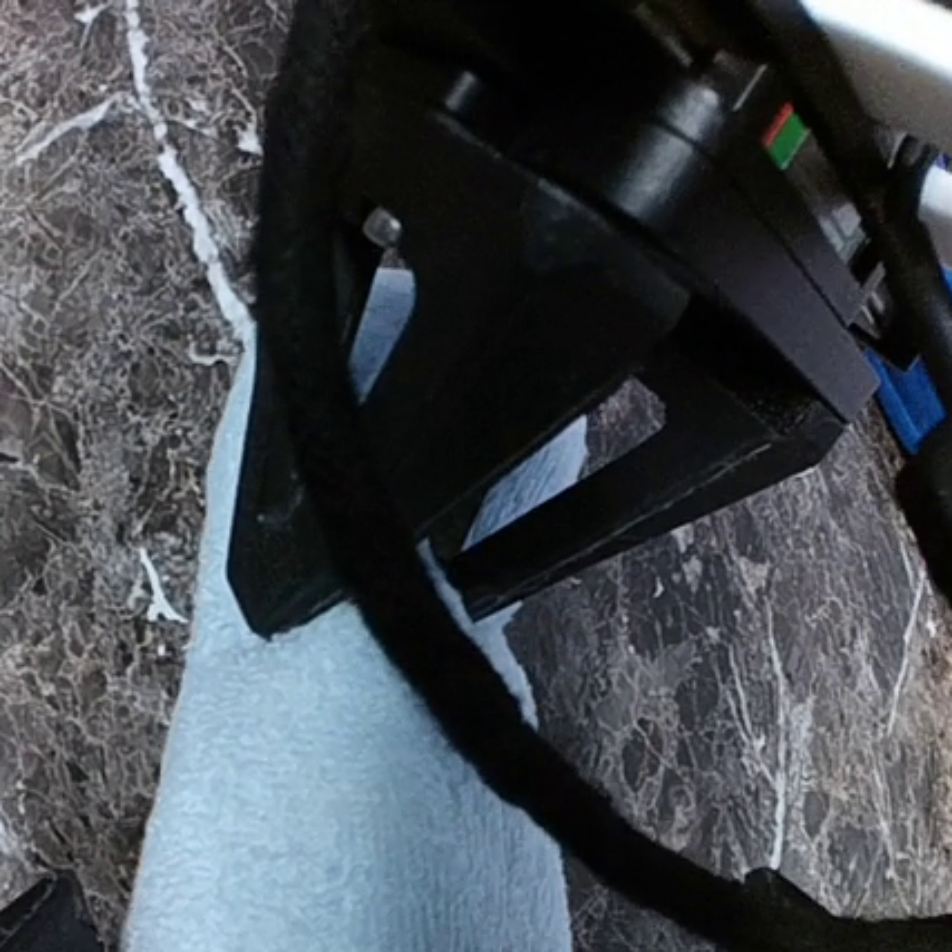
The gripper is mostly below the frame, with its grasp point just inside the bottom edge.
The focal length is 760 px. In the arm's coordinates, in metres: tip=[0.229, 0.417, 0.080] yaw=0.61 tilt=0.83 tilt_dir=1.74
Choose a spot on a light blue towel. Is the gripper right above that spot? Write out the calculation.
Light blue towel: pixel (346, 908)
Spot straight below the gripper: (410, 924)
Error right in the image ≈ -0.012 m
Error up in the image ≈ 0.004 m
Image right, in the arm's axes = (cos(yaw), sin(yaw)) = (cos(0.61), sin(0.61)) = (0.820, 0.573)
Image up, in the arm's axes = (-sin(yaw), cos(yaw)) = (-0.573, 0.820)
Move = error right · image right + error up · image up = -0.012 · (0.820, 0.573) + 0.004 · (-0.573, 0.820) = (-0.012, -0.004) m
Goal = tip + move = (0.229, 0.417) + (-0.012, -0.004) = (0.217, 0.413) m
Length of the move = √((-0.012)² + (-0.004)²) = 0.013 m
Lined up (within 0.02 m)? 0.013 < 0.02, so yes
